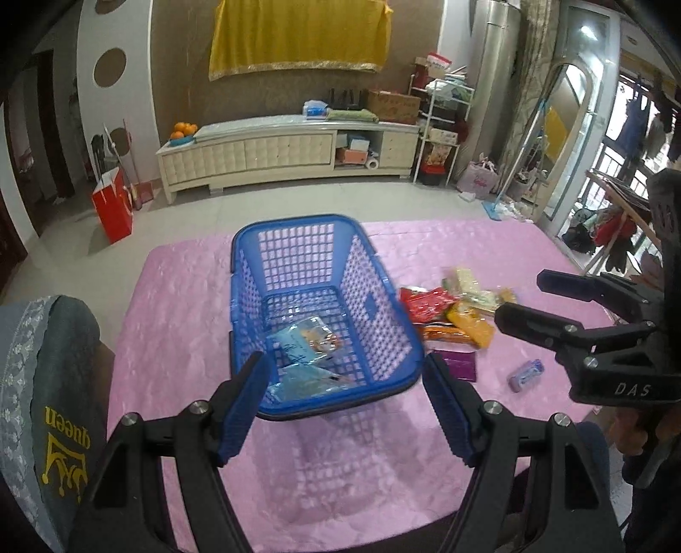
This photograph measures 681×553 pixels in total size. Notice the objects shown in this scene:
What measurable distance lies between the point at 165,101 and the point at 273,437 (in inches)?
81.34

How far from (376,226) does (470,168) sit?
1.546 m

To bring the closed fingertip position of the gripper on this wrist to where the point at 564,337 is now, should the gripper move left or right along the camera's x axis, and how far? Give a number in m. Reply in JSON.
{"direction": "right", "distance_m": 0.103}

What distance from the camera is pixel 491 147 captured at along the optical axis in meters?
1.628

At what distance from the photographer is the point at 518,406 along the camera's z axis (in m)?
0.316

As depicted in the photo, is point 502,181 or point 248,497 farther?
point 502,181

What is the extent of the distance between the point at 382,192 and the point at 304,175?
0.521m

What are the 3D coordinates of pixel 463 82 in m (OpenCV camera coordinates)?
(0.810, -1.384, 1.234)

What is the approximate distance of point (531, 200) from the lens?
76.49 inches

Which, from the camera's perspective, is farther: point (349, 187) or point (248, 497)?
point (349, 187)

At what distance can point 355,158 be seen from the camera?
1597mm

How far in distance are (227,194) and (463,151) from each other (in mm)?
1711

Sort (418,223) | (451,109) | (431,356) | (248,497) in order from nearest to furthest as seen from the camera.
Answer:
(431,356) < (248,497) < (418,223) < (451,109)

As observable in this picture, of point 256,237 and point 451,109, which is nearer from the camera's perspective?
point 256,237

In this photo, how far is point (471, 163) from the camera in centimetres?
163.5

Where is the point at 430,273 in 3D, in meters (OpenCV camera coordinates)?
(0.173, -0.023, 0.502)

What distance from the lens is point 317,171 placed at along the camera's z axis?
5.217 ft

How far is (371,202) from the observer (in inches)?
60.02

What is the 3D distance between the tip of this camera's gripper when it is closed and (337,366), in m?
0.233

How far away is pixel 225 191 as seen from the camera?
1.512 meters

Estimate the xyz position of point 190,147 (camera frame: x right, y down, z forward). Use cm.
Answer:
(-92.1, -82.0, 119.5)

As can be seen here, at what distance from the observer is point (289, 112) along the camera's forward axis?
1525mm

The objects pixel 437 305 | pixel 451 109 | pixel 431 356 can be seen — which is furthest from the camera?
pixel 451 109

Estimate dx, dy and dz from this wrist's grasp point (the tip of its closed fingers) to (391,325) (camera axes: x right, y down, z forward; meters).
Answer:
(0.053, 0.010, 0.157)

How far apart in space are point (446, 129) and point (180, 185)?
1.827 m

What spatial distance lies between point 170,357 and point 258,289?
0.186 meters

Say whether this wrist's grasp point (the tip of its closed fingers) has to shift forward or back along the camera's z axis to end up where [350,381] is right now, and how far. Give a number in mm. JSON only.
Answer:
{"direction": "forward", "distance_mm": 134}
